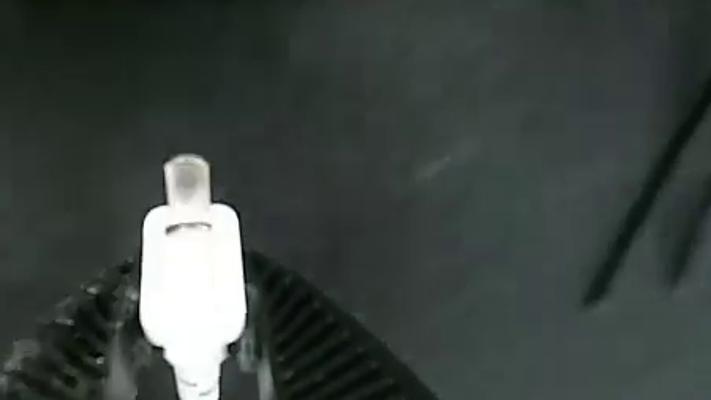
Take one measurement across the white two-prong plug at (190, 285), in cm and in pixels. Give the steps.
Actual size ≈ 1.6 cm
Edges: (141, 285), (244, 285)
Size in the image = 244 - 141 = 103 px
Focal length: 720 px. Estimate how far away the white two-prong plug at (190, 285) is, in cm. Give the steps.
Distance = focal length × actual size / size in the image = 720 × 1.6 / 103 = 11.2 cm
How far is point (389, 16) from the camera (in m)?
0.144
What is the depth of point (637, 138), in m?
0.174
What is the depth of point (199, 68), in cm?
13.7
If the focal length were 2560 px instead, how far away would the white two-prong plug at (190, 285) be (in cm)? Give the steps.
Distance = focal length × actual size / size in the image = 2560 × 1.6 / 103 = 39.8 cm
